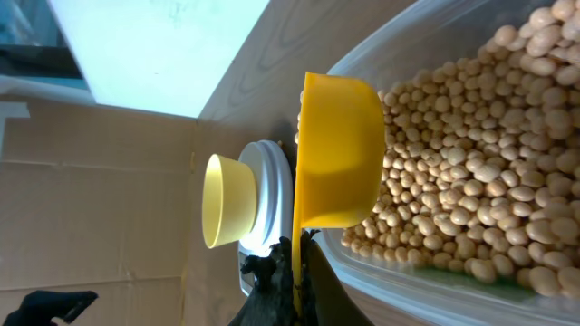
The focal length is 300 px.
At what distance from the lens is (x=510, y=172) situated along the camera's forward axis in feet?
0.342

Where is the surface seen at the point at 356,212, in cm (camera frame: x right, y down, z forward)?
(2.3, 1.7, 9.9)

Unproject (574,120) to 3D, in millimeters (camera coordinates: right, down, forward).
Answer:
(90, -13, 92)

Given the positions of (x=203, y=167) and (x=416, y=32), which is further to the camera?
(x=203, y=167)

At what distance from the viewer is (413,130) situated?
144mm

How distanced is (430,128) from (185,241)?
1.092m

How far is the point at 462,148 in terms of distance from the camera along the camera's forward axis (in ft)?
0.397

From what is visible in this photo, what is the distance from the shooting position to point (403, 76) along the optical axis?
148 millimetres

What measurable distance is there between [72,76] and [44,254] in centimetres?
57.7

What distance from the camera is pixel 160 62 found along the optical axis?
0.741 metres

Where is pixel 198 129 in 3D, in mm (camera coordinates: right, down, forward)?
(-341, -124, 1123)

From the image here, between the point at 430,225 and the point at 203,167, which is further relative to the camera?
the point at 203,167

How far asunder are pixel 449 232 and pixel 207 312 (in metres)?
0.736

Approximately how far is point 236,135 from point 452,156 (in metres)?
0.529

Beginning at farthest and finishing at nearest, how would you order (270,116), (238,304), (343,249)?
(238,304), (270,116), (343,249)

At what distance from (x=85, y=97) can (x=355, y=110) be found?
1.191m

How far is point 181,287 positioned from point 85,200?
44.6 cm

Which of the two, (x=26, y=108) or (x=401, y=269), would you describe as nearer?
(x=401, y=269)

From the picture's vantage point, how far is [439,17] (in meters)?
0.114

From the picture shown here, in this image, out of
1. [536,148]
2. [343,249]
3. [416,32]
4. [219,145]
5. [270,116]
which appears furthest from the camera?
[219,145]

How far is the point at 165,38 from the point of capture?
2.087 feet

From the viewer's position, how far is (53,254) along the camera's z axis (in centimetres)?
91.6

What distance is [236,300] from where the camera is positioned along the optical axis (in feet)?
1.680
